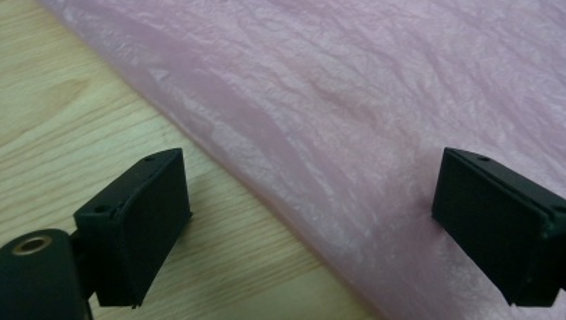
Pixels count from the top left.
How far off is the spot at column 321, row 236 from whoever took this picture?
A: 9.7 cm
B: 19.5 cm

A

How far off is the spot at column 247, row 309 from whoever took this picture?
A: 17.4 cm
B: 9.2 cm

B

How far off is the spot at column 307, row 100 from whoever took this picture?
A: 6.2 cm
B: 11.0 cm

B

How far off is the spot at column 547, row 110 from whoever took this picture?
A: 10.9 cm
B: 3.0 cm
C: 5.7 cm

A

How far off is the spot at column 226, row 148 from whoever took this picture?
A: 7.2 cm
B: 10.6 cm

B

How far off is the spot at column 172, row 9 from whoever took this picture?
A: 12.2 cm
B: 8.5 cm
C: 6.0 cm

A

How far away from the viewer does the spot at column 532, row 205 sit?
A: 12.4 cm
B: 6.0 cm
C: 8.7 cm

B

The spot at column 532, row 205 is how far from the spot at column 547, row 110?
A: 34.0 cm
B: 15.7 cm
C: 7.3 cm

C

